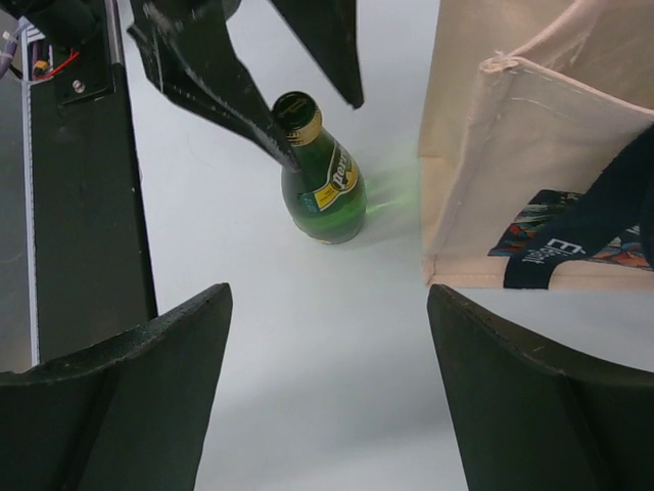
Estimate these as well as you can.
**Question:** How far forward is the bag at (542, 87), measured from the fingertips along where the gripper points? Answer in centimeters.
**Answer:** About 4.9 centimeters.

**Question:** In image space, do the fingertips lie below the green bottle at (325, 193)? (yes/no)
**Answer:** Yes.

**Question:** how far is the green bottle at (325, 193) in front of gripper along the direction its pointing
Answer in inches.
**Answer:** About 5.0 inches.

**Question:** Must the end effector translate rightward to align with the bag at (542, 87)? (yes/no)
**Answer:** Yes.

